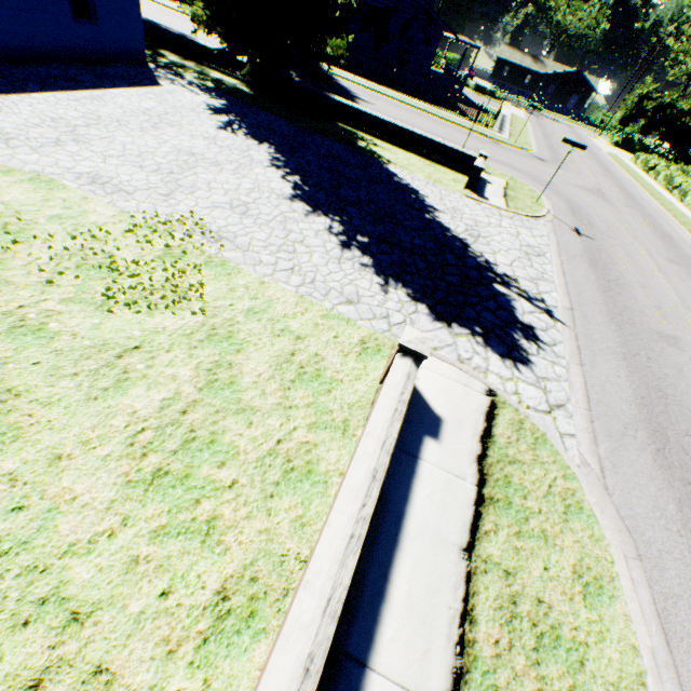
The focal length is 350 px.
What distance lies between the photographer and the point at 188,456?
12.9ft

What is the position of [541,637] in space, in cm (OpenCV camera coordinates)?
(200, 297, 352)

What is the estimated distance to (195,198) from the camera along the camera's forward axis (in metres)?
7.99

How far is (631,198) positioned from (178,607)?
31.4 metres

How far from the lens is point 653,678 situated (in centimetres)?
353

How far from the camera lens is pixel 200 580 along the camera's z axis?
10.5ft

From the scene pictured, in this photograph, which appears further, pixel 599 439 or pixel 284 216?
pixel 284 216

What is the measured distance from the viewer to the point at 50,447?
11.9 feet

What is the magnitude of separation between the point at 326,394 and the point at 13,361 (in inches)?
152

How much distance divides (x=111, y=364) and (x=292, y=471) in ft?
8.94

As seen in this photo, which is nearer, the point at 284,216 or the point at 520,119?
the point at 284,216

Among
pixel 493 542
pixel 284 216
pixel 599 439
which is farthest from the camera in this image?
pixel 284 216

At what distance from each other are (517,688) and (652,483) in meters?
4.19

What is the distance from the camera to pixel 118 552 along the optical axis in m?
3.18

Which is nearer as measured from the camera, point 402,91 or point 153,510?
point 153,510

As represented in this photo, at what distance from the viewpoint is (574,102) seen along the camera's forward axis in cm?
7088

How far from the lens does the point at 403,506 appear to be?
4090mm

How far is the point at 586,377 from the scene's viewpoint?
710cm

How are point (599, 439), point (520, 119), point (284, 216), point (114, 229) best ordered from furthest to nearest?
point (520, 119), point (284, 216), point (114, 229), point (599, 439)

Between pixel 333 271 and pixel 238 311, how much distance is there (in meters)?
2.43

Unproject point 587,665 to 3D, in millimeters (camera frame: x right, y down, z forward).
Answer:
(2423, 3200, 3453)

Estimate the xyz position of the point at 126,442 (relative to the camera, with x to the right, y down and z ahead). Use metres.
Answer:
(-2.45, 1.08, 3.87)

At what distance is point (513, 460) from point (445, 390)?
139 centimetres
